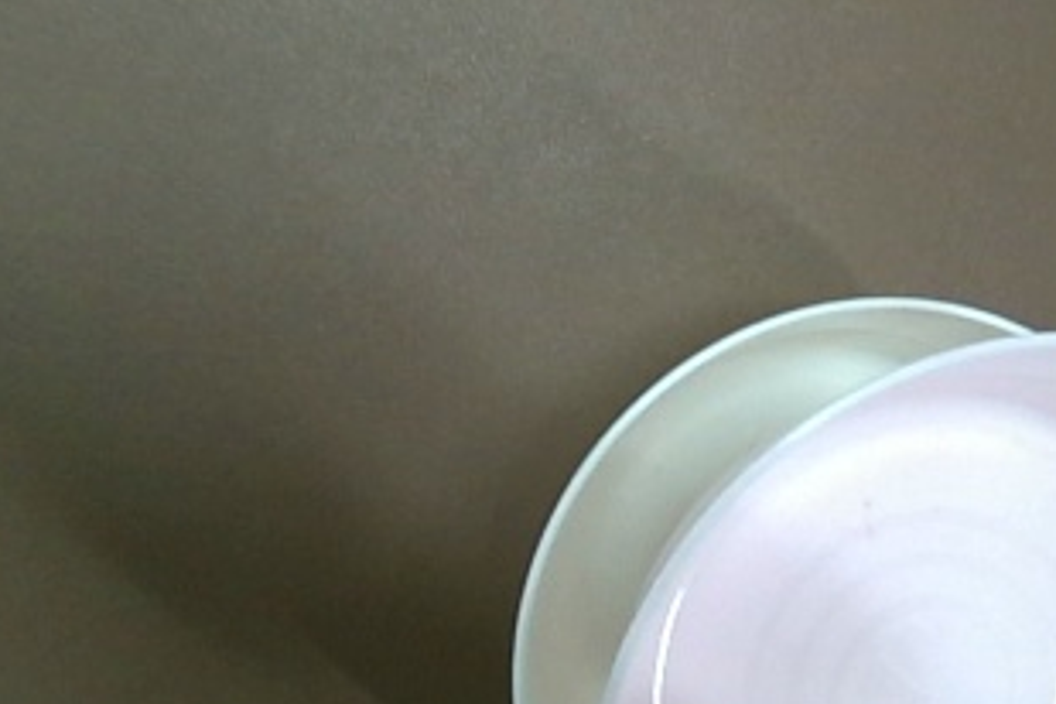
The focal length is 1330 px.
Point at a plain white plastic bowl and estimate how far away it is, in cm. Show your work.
Location: (719, 428)
Opposite edges: (511, 664), (904, 299)
Span in pixels = √((904 - 511)² + (664 - 299)²) = 536 px
True span ≈ 9.9 cm
Depth = focal length · true span / span in pixels = 1330 · 9.9 / 536 = 24.6 cm
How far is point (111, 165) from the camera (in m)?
0.226
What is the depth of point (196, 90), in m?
0.227
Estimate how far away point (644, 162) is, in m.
0.244
